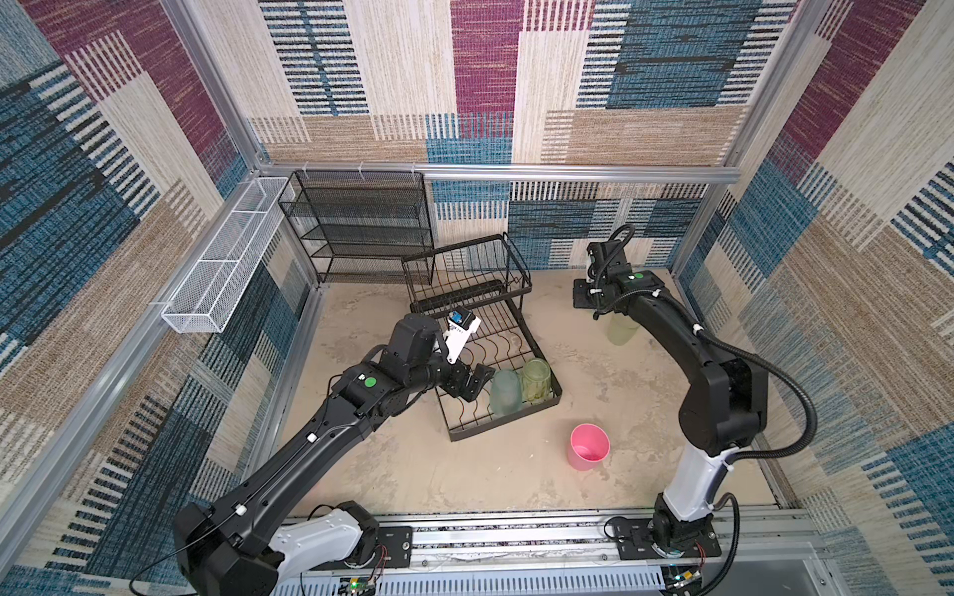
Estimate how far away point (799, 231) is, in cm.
78.2
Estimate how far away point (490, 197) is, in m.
1.068
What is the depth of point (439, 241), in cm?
117.9
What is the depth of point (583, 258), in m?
1.248
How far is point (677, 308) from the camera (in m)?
0.596
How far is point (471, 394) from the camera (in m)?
0.646
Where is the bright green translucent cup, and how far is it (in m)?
(536, 372), 0.891 m
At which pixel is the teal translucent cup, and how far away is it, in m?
(506, 391), 0.832 m
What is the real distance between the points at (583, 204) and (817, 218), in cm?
52.6
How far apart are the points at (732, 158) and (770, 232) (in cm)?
22.5
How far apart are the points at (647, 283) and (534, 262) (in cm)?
63.1
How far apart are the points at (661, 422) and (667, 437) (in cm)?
3.4
